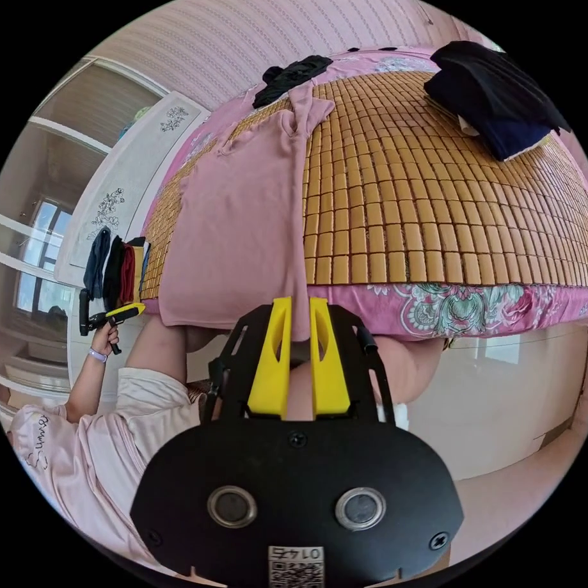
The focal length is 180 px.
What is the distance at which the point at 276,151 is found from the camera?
374 millimetres

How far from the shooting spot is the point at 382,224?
22.1 centimetres

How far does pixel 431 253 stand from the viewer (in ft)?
0.60

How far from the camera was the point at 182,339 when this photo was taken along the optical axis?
19.73 inches

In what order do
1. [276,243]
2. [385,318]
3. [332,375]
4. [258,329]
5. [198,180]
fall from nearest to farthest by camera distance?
[332,375] → [258,329] → [385,318] → [276,243] → [198,180]

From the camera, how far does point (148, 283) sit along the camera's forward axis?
62.3cm

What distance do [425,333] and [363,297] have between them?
0.10 metres

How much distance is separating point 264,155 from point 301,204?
9.70 inches

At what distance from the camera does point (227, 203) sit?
0.41 metres

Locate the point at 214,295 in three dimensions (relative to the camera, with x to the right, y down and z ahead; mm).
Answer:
(-172, 2, 365)

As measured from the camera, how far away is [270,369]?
2.80 inches

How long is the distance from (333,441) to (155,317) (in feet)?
2.22

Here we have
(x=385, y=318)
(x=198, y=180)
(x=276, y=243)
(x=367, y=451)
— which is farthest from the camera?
(x=198, y=180)

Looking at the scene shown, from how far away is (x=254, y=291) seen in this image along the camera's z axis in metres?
0.31

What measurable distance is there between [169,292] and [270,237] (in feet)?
1.23

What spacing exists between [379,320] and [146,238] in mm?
1194

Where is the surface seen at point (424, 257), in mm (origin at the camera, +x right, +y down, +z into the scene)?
(163, -47, 188)

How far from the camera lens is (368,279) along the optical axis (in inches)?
8.59

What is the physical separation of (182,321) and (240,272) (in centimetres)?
27.4

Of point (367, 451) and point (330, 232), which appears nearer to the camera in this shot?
point (367, 451)

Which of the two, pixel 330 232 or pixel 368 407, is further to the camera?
pixel 330 232

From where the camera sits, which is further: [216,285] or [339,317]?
[216,285]

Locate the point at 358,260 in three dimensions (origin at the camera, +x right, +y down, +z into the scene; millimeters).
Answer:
(86, -45, 227)
